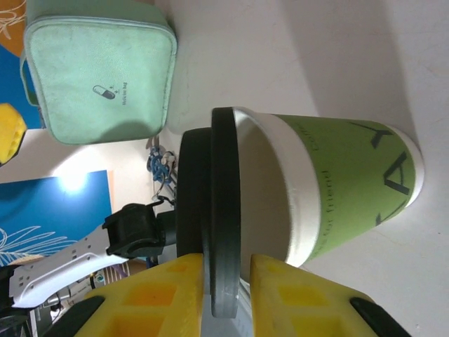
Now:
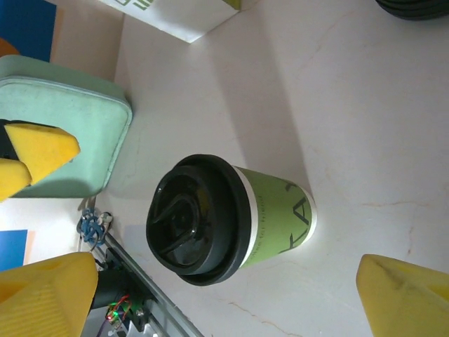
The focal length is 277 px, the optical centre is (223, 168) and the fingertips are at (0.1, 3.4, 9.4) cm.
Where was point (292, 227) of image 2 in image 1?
[380, 204]
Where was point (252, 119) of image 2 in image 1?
[323, 26]
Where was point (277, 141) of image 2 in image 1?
[361, 59]
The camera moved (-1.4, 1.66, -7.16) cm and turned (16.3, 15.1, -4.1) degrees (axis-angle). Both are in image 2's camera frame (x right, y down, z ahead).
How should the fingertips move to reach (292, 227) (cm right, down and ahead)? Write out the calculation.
Match in image 1: (380, 204)
Lens distortion: small
Without the rotation = (380, 204) rotated by (-16.3, -15.1, 4.1) degrees = (297, 290)
Disparity in y = 290 - 227 = 63 px
Pixels from centre = 290 - 168 = 122 px
Depth = (focal length × move down - pixels from centre × move ahead) / disparity = (277 × 1.66 - 122 × (-7.16)) / 63 = (459.82 - (-873.52)) / 63 = 1333.34 / 63 = 21.2 cm
Right of the camera = (x - centre x) × depth / focal length = (292 - 223) × 21.2 / 277 = 5.3 cm
Down from the camera = (y - centre y) × depth / focal length = (227 - 168) × 21.2 / 277 = 4.5 cm
From the fingertips = (right, down, depth) - fingertips = (5.3, 4.5, 21.2) - (0.1, 3.4, 9.4) = (5.2, 1.1, 11.8) cm
If I closed now, would that point be between the fingertips? no
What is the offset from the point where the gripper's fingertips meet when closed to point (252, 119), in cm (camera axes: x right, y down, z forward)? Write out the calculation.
Match in image 1: (323, 26)
Lens distortion: small
Without the rotation = (323, 26) rotated by (-16.3, -15.1, 4.1) degrees = (246, 124)
Disparity in x = 246 - 252 = -6 px, too small to triangulate
Depth by eye ≈ 31.5 cm
Right of the camera = (x - centre x) × depth / focal length = (252 - 223) × 31.5 / 277 = 3.3 cm
Down from the camera = (y - centre y) × depth / focal length = (119 - 168) × 31.5 / 277 = -5.6 cm
From the fingertips = (right, down, depth) - fingertips = (3.3, -5.6, 31.5) - (0.1, 3.4, 9.4) = (3.2, -9.0, 22.1) cm
If I closed now, would that point be between the fingertips? no
